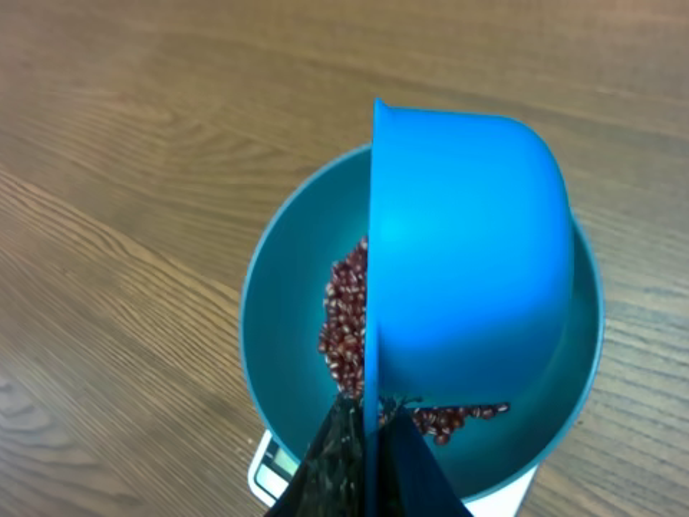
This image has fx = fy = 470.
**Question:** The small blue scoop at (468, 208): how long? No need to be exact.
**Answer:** about 3 inches

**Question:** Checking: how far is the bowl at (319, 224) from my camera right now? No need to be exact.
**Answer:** about 10 inches

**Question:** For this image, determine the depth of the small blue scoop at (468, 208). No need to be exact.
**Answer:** about 4 inches

